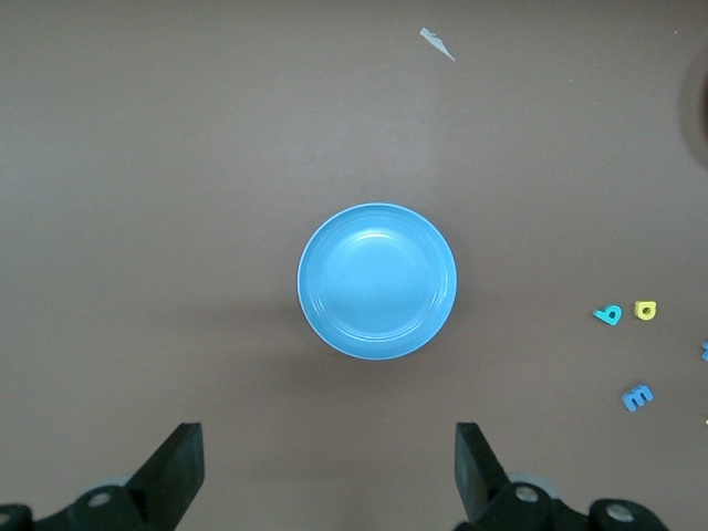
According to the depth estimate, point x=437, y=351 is 569 millimetres from the camera.
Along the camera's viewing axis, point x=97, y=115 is 523 millimetres out.
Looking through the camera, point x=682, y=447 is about 594 millimetres away.
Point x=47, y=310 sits 552 millimetres from the camera.
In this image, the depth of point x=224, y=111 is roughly 525 millimetres.
